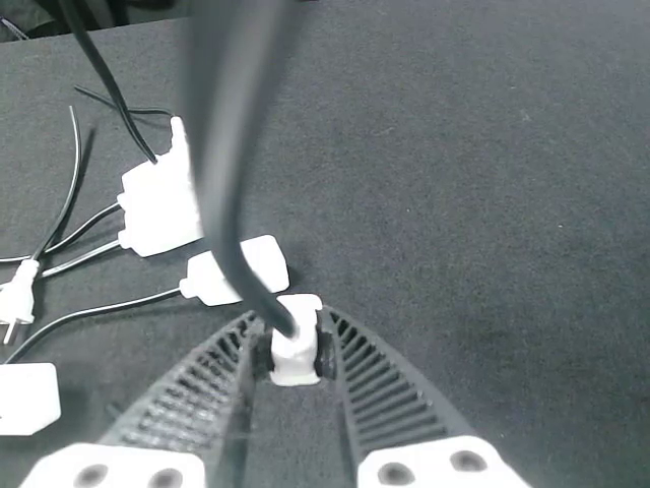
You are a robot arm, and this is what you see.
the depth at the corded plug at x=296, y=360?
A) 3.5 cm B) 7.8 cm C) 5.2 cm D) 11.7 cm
D
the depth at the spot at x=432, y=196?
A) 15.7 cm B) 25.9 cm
B
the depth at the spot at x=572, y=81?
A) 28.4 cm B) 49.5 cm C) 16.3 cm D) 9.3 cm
A
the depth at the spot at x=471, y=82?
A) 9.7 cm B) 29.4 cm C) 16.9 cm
B
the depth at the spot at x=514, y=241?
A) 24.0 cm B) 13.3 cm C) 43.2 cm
A
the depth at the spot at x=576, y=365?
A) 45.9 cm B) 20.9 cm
B
